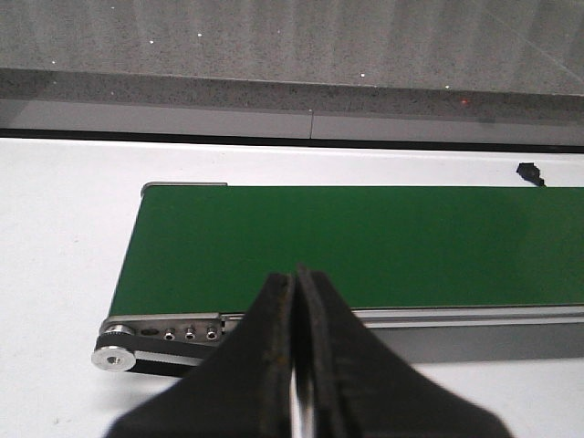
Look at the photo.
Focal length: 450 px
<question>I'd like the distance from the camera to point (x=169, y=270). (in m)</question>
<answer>Around 0.344 m.</answer>
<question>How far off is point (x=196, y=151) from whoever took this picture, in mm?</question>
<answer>Looks like 602 mm.</answer>
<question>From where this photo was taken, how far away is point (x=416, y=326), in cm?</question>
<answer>That's 33.9 cm.</answer>
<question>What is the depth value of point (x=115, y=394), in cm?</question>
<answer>Looks like 33.6 cm.</answer>
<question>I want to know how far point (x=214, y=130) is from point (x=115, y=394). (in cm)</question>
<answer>Somewhere around 36.7 cm.</answer>
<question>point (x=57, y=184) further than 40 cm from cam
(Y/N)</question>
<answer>Y</answer>
